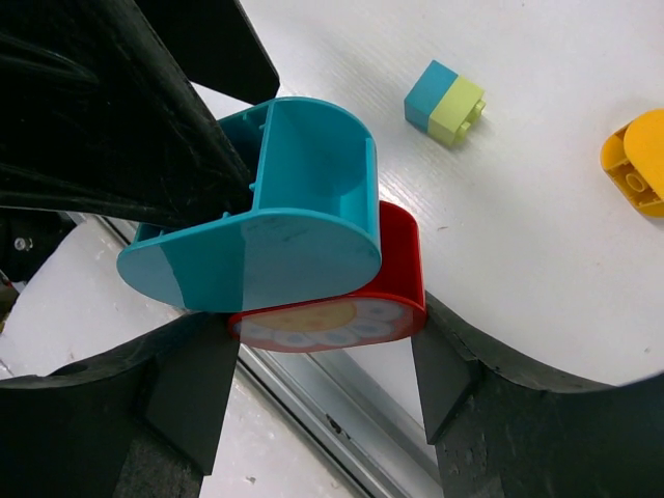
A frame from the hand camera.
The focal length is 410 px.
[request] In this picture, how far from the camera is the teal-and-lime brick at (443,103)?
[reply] 25.0 cm.
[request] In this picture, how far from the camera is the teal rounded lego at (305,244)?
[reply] 8.2 cm.
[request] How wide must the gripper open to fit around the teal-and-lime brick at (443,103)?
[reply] 4.2 cm.
